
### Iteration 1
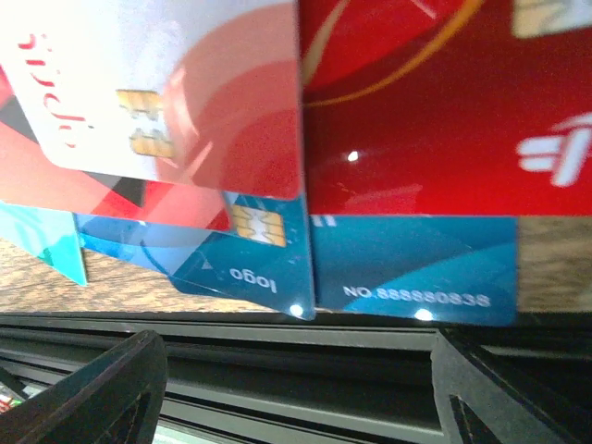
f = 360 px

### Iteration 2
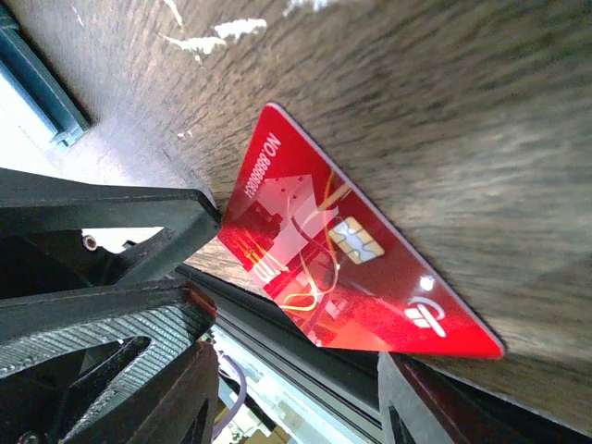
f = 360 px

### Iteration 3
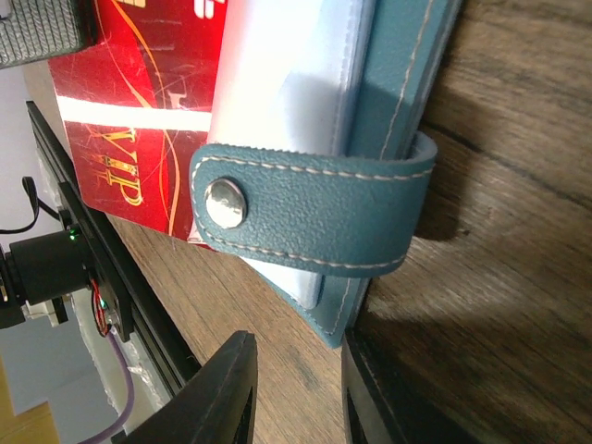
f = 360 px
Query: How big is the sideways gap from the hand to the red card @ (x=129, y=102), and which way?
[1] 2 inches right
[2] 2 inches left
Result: 2
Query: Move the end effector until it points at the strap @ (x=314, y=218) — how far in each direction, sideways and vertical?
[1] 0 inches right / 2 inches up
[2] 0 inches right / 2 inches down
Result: 1
